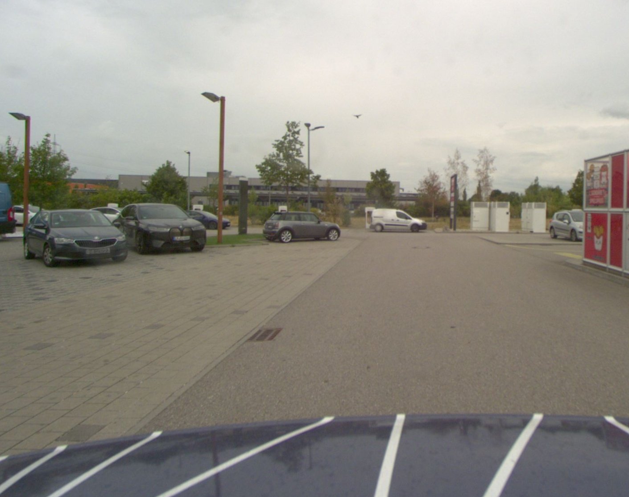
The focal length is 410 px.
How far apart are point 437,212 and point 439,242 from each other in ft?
124

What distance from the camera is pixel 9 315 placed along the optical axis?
25.0 ft

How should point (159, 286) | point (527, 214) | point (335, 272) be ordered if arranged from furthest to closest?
point (527, 214), point (335, 272), point (159, 286)

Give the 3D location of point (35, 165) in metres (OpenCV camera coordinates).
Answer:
(-13.69, -4.37, 23.97)

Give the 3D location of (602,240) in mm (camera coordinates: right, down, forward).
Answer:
(6216, -134, 7715)

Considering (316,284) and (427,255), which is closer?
(316,284)

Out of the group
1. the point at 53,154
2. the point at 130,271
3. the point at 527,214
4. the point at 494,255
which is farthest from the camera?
the point at 527,214

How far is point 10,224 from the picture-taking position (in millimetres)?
20225

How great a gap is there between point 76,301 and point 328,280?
15.3ft

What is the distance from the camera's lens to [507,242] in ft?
58.5

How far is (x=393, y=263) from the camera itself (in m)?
12.0

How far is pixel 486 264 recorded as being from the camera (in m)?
11.1

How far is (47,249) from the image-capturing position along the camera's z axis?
477 inches

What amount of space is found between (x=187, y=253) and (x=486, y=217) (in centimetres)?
2286

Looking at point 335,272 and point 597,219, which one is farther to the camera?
point 335,272

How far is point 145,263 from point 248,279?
14.5ft

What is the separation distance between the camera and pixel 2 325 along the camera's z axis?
23.0 feet

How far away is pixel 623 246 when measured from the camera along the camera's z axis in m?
6.83

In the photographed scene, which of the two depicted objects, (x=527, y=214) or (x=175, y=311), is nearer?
(x=175, y=311)

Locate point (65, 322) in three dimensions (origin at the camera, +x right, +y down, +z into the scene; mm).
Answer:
(-3504, 1030, 7024)

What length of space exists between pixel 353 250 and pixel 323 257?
8.64 feet

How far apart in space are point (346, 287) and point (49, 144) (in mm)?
22326

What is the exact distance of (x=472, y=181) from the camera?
49.0m
